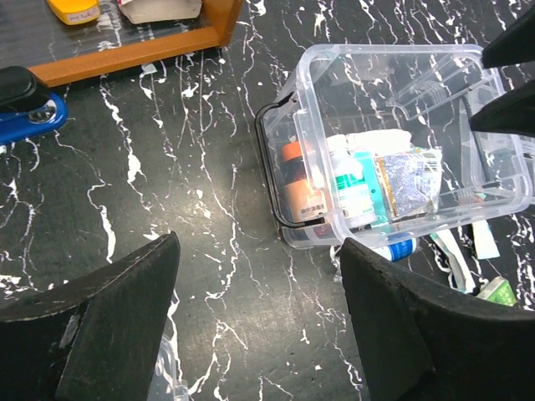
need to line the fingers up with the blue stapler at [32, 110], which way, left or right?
left
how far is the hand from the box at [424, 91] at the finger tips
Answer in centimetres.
approximately 34.5 centimetres
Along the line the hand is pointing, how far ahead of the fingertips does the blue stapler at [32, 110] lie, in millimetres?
approximately 147 millimetres
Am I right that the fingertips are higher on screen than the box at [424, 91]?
no
